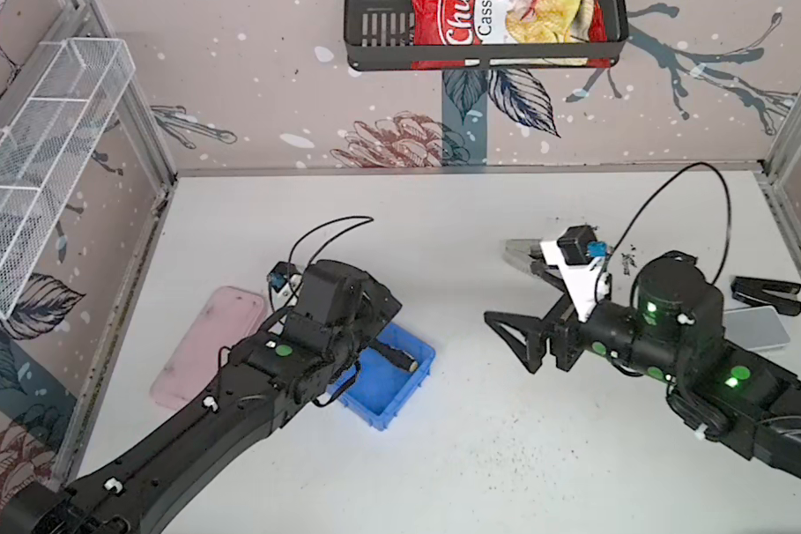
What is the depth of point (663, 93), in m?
1.162
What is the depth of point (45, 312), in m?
0.922
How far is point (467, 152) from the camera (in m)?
1.250
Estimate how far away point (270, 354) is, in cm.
60.3
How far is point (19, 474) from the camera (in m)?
0.855
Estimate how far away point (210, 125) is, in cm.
119.7
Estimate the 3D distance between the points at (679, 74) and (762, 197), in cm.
29.5
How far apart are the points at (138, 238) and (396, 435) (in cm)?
63.9
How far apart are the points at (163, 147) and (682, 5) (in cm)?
95.9
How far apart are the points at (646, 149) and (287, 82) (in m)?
0.690
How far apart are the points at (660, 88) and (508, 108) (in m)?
0.274
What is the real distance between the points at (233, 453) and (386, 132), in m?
0.777
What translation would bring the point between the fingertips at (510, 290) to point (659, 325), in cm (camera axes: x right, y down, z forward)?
11.5, 1.5, -15.8
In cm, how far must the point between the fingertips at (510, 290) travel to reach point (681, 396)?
22.1
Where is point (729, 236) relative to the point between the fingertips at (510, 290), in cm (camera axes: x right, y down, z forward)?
14.5, -6.6, -22.9
